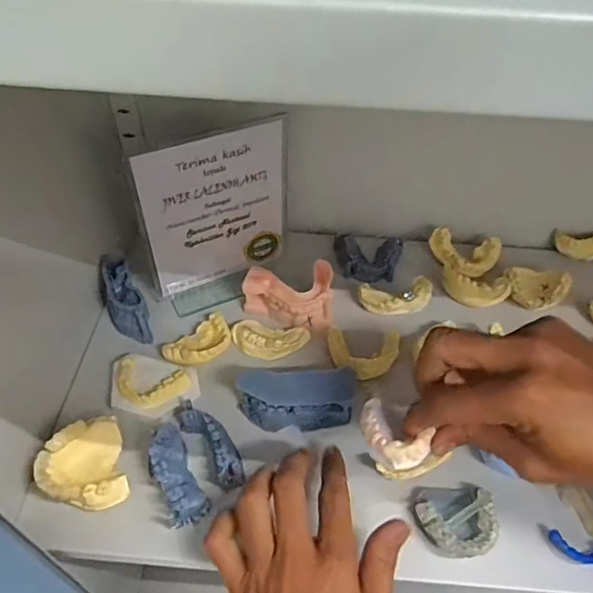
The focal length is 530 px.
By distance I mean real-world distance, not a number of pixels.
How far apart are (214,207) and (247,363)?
0.467 ft

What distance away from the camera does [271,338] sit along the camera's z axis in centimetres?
48.2

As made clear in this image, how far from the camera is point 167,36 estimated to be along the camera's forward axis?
0.332 feet

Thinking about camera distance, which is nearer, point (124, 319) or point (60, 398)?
point (60, 398)

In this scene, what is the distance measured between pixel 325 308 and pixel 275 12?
1.378 ft

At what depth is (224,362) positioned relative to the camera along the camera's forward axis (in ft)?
1.559

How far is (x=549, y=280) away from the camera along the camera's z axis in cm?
53.2

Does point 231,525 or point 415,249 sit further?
point 415,249

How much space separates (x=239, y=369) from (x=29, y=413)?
168 mm

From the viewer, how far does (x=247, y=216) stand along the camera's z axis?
0.491 m

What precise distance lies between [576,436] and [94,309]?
39.6 centimetres

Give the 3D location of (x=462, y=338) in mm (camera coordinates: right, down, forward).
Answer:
(99, 25, 314)

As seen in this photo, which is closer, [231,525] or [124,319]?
[231,525]

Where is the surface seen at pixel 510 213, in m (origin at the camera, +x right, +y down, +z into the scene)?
(0.317, -0.123, 0.784)

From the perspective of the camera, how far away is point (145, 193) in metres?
0.425

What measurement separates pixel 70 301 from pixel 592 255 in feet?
1.697

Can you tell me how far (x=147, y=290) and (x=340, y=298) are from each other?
193 millimetres

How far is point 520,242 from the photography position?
79.5 cm

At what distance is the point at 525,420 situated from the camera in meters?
0.277

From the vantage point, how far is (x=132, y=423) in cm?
43.9

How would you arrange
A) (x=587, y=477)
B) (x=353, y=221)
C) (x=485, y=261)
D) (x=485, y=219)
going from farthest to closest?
(x=353, y=221)
(x=485, y=219)
(x=485, y=261)
(x=587, y=477)

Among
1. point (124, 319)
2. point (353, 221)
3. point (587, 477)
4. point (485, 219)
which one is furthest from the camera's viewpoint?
point (353, 221)

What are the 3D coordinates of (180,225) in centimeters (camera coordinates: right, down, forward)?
(-10.2, -6.3, 46.5)
